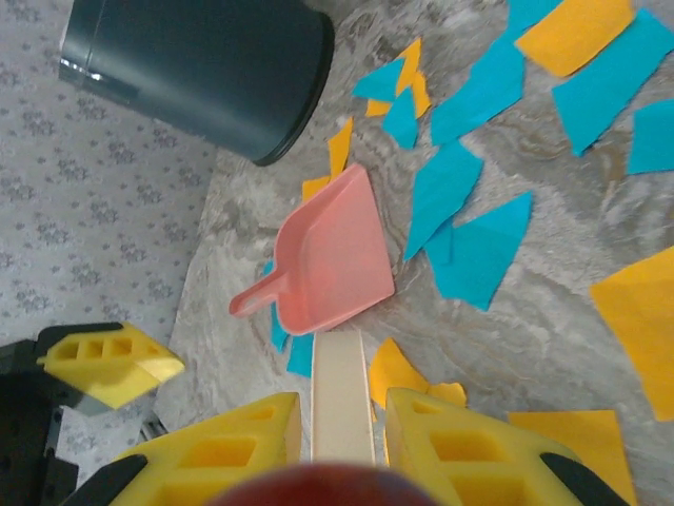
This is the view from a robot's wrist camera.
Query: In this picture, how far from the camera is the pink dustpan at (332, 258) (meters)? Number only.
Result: 0.409
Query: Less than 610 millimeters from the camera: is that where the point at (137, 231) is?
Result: nope
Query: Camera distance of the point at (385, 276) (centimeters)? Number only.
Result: 33.9
